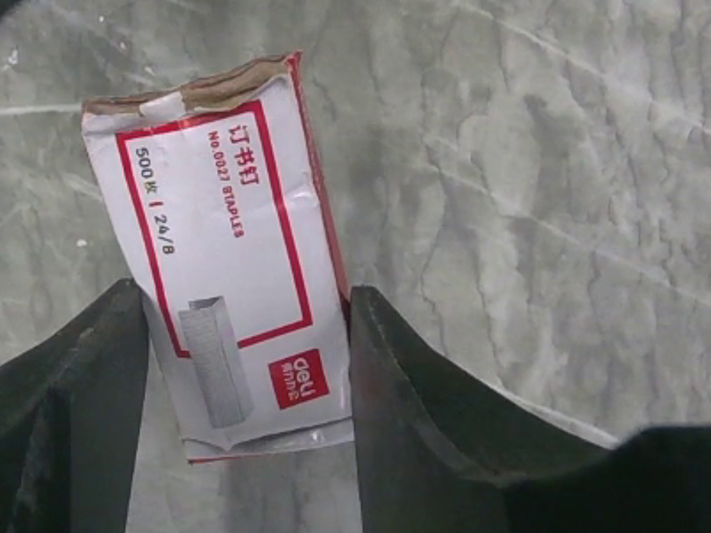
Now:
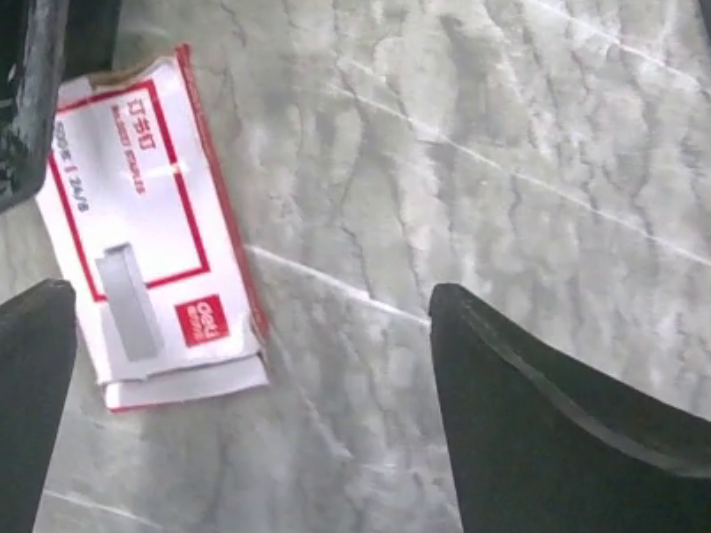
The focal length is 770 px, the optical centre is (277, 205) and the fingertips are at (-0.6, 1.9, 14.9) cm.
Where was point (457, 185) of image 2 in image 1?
[536, 258]
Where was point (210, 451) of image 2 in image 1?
[284, 509]
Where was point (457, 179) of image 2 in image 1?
[536, 253]
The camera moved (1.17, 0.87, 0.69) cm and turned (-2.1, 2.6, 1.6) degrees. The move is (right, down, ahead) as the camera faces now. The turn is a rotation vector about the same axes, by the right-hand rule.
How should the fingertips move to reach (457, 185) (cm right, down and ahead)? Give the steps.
Match in image 1: (536, 258)
Lens distortion: small
With the camera's turn undone = (536, 258) rotated by (2.1, -2.6, -1.6) degrees = (498, 223)
Shift in x = 498 - 457 = 41 px
Pixels from centre = 498 - 277 = 221 px
Depth = (focal length * move right - pixels from centre * move ahead) / shift = (770 * 1.17 - 221 * 0.69) / 41 = (900.9 - 152.49) / 41 = 748.41 / 41 = 18.3 cm
Right of the camera = (x - centre x) * depth / focal length = (457 - 277) * 18.3 / 770 = 4.3 cm
Down from the camera = (y - centre y) * depth / focal length = (185 - 205) * 18.3 / 770 = -0.5 cm
From the fingertips = (right, down, depth) - fingertips = (4.3, -0.5, 18.3) - (-0.6, 1.9, 14.9) = (4.9, -2.4, 3.4) cm
Would closing now pinch that exact spot? no
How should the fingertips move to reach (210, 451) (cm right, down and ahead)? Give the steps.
Match in image 1: (284, 509)
Lens distortion: small
With the camera's turn undone = (284, 509) rotated by (2.1, -2.6, -1.6) degrees = (257, 477)
Shift in x = 257 - 210 = 47 px
Pixels from centre = 257 - 277 = -20 px
Depth = (focal length * move right - pixels from centre * move ahead) / shift = (770 * 1.17 - (-20) * 0.69) / 47 = (900.9 - (-13.8)) / 47 = 914.7 / 47 = 19.5 cm
Right of the camera = (x - centre x) * depth / focal length = (210 - 277) * 19.5 / 770 = -1.7 cm
Down from the camera = (y - centre y) * depth / focal length = (451 - 205) * 19.5 / 770 = 6.2 cm
From the fingertips = (right, down, depth) - fingertips = (-1.7, 6.2, 19.5) - (-0.6, 1.9, 14.9) = (-1.1, 4.3, 4.6) cm
Would closing now pinch that exact spot? no
